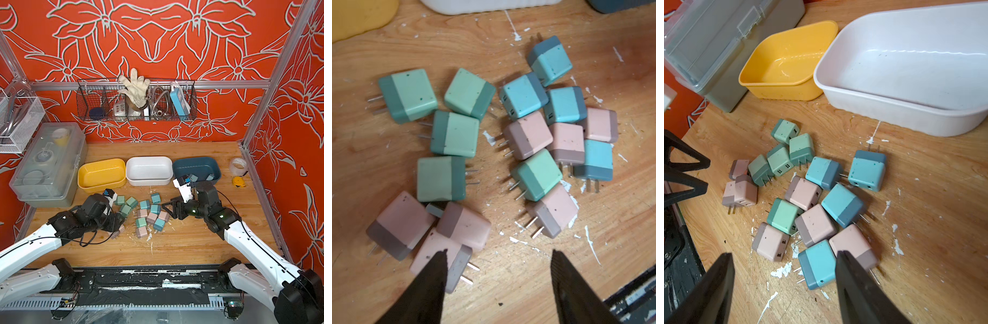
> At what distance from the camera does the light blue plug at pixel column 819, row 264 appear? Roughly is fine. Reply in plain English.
The camera sees the light blue plug at pixel column 819, row 264 at a depth of 212 millimetres.
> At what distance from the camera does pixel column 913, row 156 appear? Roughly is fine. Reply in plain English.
The camera sees pixel column 913, row 156 at a depth of 258 millimetres.
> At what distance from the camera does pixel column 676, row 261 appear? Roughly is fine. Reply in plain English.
The camera sees pixel column 676, row 261 at a depth of 296 millimetres.
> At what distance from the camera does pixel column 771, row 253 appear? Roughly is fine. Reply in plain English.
The camera sees pixel column 771, row 253 at a depth of 237 millimetres.
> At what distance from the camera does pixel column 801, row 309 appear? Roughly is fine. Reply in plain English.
The camera sees pixel column 801, row 309 at a depth of 222 millimetres.
